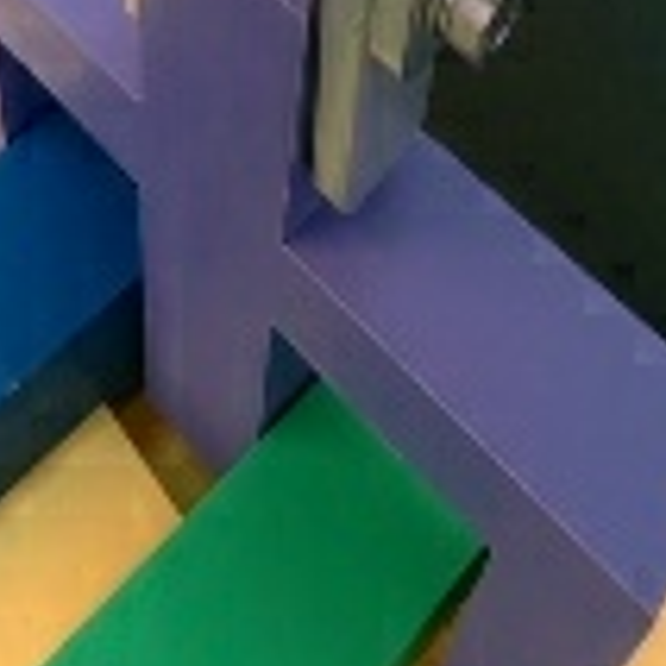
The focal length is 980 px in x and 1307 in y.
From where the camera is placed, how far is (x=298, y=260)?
14.6cm

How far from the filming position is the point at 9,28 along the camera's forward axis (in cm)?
17.4

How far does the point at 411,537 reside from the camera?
17.8 cm

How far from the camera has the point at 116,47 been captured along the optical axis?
0.160 meters

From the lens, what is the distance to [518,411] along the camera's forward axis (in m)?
0.139

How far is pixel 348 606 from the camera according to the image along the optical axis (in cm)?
17.1

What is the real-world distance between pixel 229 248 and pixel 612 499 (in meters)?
0.064

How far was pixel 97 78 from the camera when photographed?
0.160m

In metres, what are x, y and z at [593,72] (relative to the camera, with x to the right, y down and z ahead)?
(0.071, -0.054, 0.278)

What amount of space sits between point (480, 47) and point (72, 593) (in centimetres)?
12.0

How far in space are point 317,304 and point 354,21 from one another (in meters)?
0.042

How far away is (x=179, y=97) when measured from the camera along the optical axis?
14.6 centimetres

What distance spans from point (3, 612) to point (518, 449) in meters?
0.105

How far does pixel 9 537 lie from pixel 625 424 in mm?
118

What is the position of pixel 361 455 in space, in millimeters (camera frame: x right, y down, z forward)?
(5, 17, 183)

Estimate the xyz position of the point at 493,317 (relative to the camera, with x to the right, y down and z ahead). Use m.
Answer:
(0.023, -0.002, 0.145)

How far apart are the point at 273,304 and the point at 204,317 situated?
24 millimetres

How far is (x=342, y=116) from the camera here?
0.124m
